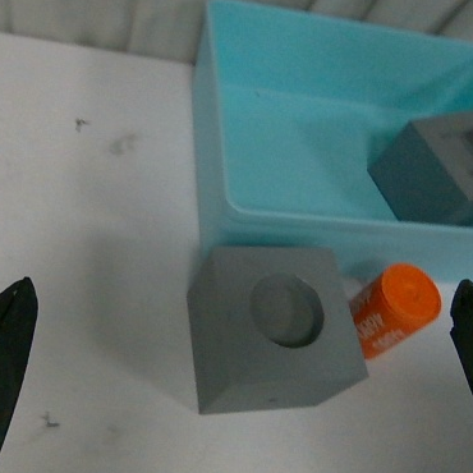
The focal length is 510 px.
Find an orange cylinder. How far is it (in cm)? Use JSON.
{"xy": [393, 310], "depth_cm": 34.0}
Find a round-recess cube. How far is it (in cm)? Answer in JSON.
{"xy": [275, 344], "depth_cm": 30.7}
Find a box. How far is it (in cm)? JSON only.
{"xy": [220, 152], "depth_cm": 36.4}
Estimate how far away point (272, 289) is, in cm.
33.7
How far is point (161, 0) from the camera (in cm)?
48.3
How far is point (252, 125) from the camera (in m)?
0.526
